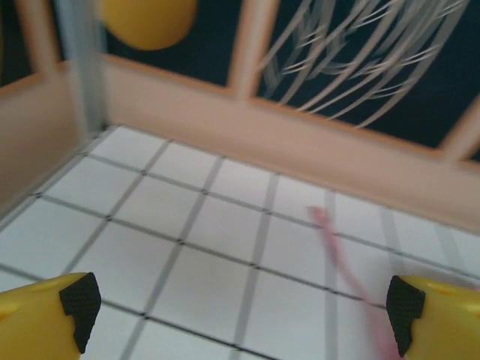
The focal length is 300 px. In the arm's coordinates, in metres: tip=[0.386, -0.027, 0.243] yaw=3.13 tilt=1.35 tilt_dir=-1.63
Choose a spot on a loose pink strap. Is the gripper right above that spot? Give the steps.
Loose pink strap: at (334, 240)
Going straight down, the gripper lands: below the image
Gap right in the image: about 0.191 m
Gap up in the image: about 0.231 m
Image right, in the arm's axes = (cos(yaw), sin(yaw)) = (cos(3.13), sin(3.13)) = (-1.000, 0.012)
Image up, in the arm's axes = (-sin(yaw), cos(yaw)) = (-0.012, -1.000)
Move = gap right * image right + gap up * image up = 0.191 * (-1.000, 0.012) + 0.231 * (-0.012, -1.000) = (-0.194, -0.229) m
New position = tip + move = (0.386, -0.027) + (-0.194, -0.229) = (0.192, -0.256) m
Distance to move = sqrt((-0.194)^2 + (-0.229)^2) = 0.300 m
Lined up (within 0.02 m)? 0.300 >= 0.02, so no
